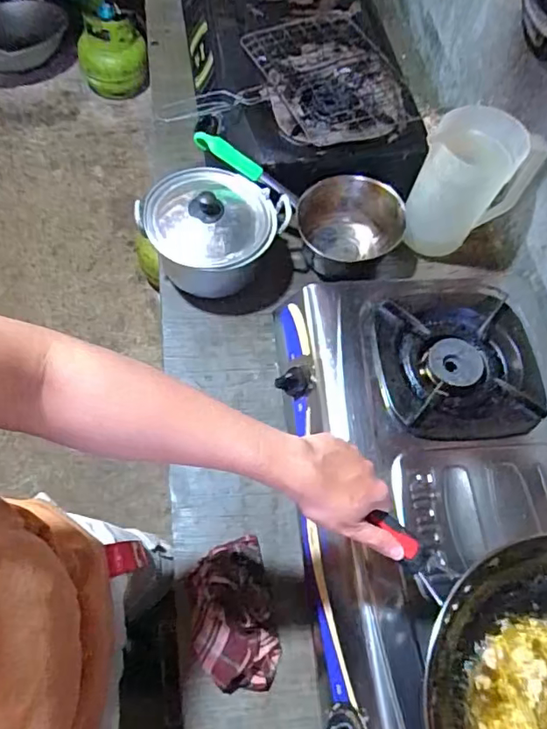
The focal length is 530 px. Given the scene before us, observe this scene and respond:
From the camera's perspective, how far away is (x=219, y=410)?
43.8cm

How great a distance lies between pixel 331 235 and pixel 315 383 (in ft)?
1.14

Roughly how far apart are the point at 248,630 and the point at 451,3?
1228 millimetres

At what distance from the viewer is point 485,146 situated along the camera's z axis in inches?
34.10

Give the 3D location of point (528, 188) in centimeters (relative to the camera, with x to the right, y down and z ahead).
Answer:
(40.5, -28.4, 91.0)

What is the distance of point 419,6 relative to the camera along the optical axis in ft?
3.93

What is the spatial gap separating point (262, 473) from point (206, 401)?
7.8 cm

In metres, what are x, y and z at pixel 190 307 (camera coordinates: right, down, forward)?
(-0.144, -0.097, 0.895)

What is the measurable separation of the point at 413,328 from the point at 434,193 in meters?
0.25

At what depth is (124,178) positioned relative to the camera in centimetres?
182.9

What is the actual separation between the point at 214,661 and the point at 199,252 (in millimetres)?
562

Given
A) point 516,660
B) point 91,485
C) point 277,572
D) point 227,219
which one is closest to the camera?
point 516,660

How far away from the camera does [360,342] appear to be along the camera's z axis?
2.517 ft

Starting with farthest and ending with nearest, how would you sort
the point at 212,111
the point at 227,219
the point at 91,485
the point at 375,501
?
1. the point at 91,485
2. the point at 212,111
3. the point at 227,219
4. the point at 375,501

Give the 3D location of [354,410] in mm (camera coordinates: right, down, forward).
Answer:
(105, 63, 735)

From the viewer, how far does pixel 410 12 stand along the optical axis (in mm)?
1223

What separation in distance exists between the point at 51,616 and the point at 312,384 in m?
0.47

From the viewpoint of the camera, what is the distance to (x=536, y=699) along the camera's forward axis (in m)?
0.56

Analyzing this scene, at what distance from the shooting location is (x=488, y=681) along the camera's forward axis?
563 millimetres

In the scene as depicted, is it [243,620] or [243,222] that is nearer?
[243,620]

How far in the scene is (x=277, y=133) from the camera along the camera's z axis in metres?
0.92

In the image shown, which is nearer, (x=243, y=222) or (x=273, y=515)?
(x=273, y=515)
